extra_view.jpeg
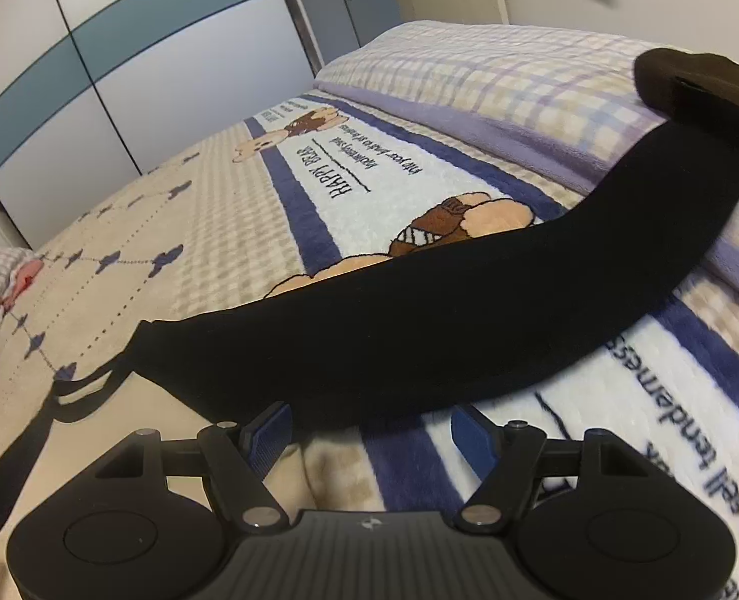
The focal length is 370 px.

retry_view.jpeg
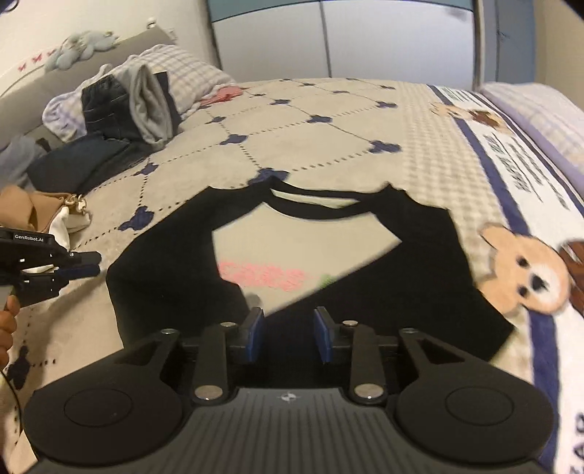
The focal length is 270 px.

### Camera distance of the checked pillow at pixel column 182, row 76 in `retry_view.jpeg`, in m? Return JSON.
{"result_m": 0.784}

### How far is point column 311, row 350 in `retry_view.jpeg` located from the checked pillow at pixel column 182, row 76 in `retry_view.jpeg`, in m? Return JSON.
{"result_m": 0.999}

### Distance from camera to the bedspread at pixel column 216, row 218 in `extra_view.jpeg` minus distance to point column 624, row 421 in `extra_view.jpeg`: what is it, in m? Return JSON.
{"result_m": 0.334}

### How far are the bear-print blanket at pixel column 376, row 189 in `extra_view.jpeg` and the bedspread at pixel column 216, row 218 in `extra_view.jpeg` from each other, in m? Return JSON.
{"result_m": 0.240}

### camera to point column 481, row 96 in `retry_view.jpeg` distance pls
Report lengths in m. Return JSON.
{"result_m": 0.732}

